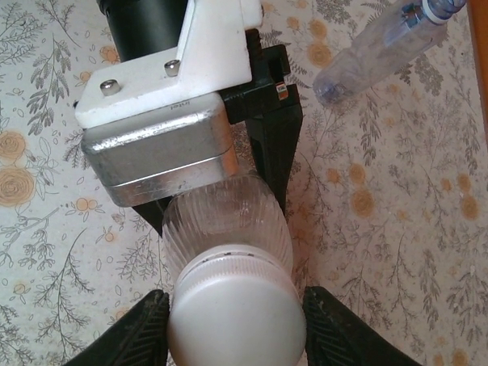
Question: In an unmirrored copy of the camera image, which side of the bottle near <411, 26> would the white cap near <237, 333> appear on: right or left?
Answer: Left

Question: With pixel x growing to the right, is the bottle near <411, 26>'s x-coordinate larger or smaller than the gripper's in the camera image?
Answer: Larger

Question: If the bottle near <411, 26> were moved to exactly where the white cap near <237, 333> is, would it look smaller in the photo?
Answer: No

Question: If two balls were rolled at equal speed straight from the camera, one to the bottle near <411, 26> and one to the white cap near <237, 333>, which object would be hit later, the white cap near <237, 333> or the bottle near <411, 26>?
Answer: The bottle

